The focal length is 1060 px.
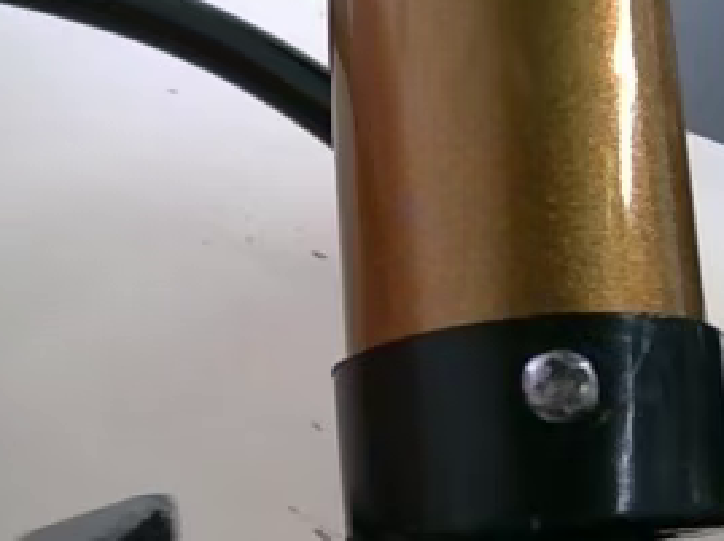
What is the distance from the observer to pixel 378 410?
0.085m

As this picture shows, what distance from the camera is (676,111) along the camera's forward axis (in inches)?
3.76

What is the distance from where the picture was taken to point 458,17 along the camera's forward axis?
9.2 centimetres

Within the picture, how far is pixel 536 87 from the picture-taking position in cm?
8.9

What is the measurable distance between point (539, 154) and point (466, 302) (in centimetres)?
1.4

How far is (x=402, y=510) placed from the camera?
0.267ft

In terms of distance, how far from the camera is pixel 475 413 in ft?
0.264

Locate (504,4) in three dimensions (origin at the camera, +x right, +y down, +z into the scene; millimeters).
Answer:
(12, -22, 92)

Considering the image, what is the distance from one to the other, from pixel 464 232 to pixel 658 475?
2.4 cm

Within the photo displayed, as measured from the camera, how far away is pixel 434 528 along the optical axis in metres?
0.079

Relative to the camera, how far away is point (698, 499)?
81 mm

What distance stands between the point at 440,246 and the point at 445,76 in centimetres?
1.5

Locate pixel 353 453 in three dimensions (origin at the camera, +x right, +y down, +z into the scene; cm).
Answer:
(-0.1, 1.5, 8.7)

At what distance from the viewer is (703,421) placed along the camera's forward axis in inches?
3.28

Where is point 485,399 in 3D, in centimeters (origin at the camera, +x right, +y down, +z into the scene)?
(0.9, 1.0, 8.0)

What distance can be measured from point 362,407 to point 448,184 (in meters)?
0.020
